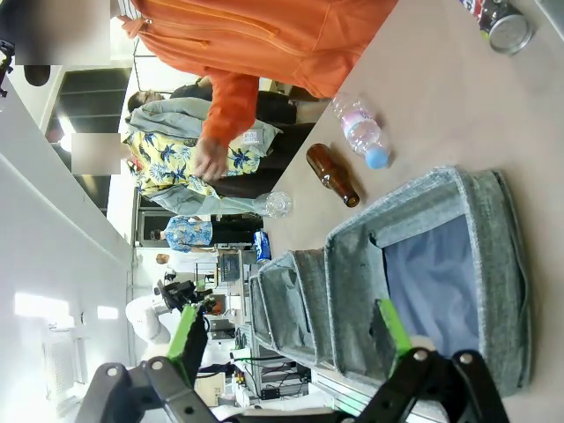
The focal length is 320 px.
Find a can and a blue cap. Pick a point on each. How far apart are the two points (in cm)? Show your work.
Can: at (261, 238), depth ≈ 122.5 cm
Blue cap: at (376, 156), depth ≈ 43.9 cm
Gap across the image ≈ 27.5 cm
Depth gap = 122.5 - 43.9 = 78.6 cm
Distance = √(gap across the image² + depth gap²) = √(27.5² + 78.6²) = 83.3 cm
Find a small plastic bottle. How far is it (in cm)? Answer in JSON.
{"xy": [363, 132], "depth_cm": 45.9}
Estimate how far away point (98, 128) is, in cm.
390.0
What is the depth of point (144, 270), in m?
5.12
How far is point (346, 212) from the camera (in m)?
0.60
